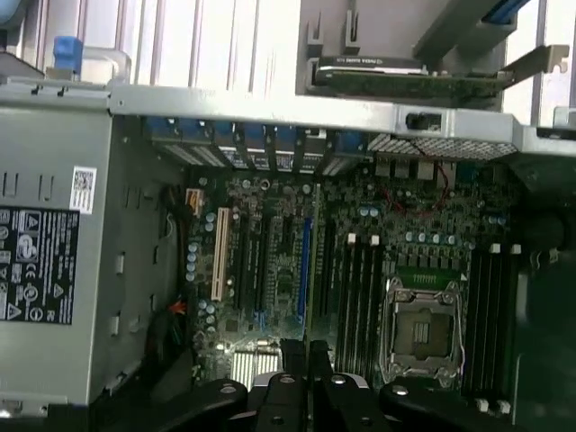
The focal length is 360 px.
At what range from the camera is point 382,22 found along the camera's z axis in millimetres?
357

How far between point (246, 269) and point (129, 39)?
0.870 feet

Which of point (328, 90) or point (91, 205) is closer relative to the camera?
point (91, 205)

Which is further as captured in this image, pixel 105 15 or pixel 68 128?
pixel 105 15

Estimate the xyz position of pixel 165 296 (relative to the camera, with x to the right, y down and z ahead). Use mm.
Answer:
(-107, 67, 309)

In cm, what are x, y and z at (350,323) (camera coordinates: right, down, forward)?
(6.1, 9.9, 33.9)

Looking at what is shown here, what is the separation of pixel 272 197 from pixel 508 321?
25.9 centimetres

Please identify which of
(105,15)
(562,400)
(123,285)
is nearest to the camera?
(123,285)

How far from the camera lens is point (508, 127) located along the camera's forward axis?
0.637 feet

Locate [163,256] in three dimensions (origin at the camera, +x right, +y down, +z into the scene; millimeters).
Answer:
(-105, 31, 300)

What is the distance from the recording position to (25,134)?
0.196 m

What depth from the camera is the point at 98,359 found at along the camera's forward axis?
20.4 cm

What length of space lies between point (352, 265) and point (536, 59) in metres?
0.217

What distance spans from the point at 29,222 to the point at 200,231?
0.519 feet

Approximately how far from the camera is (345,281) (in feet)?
1.116

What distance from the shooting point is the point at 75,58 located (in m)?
0.203

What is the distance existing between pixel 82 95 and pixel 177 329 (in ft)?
0.655

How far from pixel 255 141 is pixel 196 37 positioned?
0.656ft

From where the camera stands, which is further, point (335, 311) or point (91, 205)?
point (335, 311)

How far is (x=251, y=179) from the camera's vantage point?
1.126 feet

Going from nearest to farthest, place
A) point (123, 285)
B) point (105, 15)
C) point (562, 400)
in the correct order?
point (123, 285) → point (562, 400) → point (105, 15)

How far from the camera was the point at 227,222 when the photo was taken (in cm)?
32.8

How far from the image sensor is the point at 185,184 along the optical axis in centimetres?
34.2
